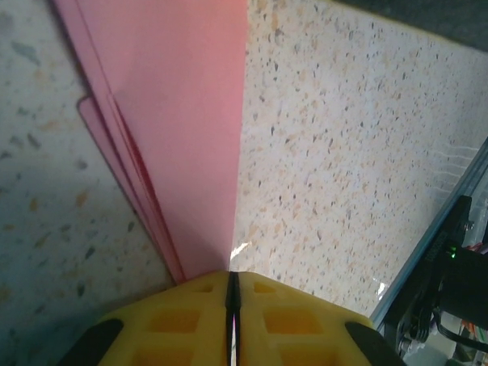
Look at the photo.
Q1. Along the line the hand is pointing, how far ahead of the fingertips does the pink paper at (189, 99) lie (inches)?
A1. 0.2 inches

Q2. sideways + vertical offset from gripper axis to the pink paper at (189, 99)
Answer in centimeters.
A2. 1.1 centimeters left and 5.4 centimeters up

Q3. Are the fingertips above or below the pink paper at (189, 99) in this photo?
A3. below

